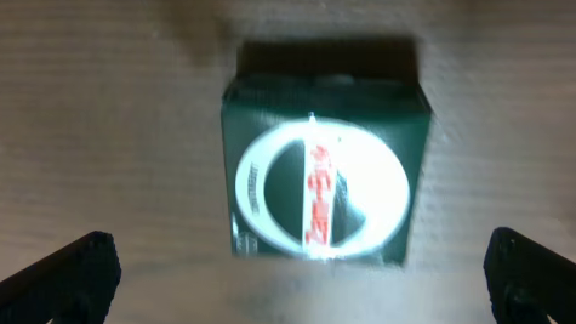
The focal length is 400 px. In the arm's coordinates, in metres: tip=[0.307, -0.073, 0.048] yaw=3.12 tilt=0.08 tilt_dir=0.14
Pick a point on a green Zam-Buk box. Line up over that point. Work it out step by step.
Green Zam-Buk box: at (328, 132)
Going straight down, the gripper lands at: (296, 175)
Offset right in the image ≈ 0.009 m
Offset up in the image ≈ 0.015 m
Image right, in the arm's axes = (cos(yaw), sin(yaw)) = (cos(3.12), sin(3.12)) = (-1.000, 0.022)
Image up, in the arm's axes = (-sin(yaw), cos(yaw)) = (-0.022, -1.000)
Move = offset right × image right + offset up × image up = 0.009 × (-1.000, 0.022) + 0.015 × (-0.022, -1.000) = (-0.009, -0.015) m
New position = tip + move = (0.307, -0.073) + (-0.009, -0.015) = (0.298, -0.088) m
Distance to move = √((-0.009)² + (-0.015)²) = 0.017 m
Lined up already (within 0.02 m)? 0.017 < 0.02, so yes
